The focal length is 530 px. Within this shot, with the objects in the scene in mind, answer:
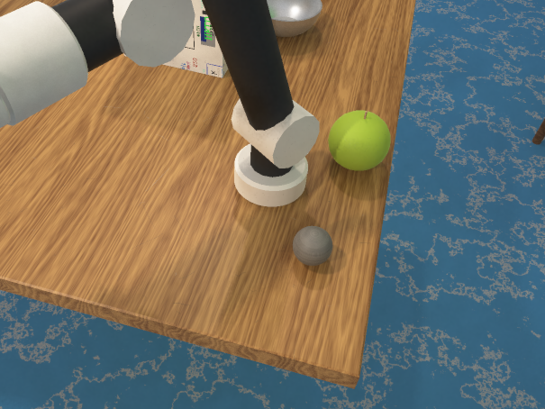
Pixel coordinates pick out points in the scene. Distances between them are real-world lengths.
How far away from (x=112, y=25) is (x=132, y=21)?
0.016m

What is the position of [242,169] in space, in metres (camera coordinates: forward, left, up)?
(0.623, 0.035, 0.041)

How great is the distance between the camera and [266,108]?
0.530 m

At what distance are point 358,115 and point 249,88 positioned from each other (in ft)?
0.630

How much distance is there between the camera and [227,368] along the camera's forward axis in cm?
118.0

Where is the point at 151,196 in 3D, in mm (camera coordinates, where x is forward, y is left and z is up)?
(632, 145, 9)

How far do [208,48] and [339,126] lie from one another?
24.9cm

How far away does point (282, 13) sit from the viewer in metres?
0.927

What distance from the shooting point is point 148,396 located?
1.123 metres

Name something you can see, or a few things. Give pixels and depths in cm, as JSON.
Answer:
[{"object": "ball", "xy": [313, 245], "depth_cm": 55.1}, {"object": "bowl", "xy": [292, 9], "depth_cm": 92.6}]

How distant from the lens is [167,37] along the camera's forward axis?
422mm

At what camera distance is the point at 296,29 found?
853mm

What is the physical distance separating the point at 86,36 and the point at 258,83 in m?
0.169

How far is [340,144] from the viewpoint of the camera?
646 mm

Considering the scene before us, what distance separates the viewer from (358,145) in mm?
636
